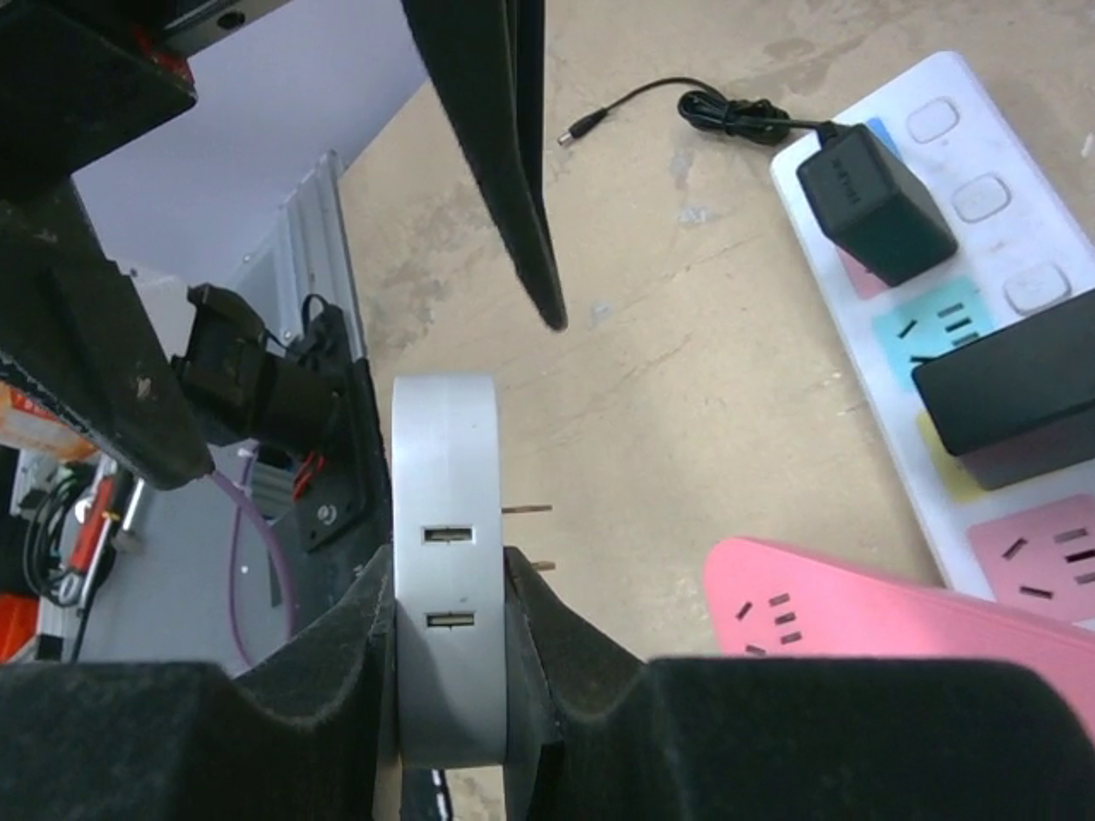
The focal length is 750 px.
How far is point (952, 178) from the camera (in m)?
0.270
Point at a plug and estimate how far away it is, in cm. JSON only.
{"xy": [870, 200], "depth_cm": 23.8}
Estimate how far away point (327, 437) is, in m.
0.533
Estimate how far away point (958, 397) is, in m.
0.205
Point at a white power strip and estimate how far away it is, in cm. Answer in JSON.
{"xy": [1056, 543], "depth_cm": 21.5}
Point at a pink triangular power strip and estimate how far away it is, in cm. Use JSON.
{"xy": [799, 602], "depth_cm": 23.2}
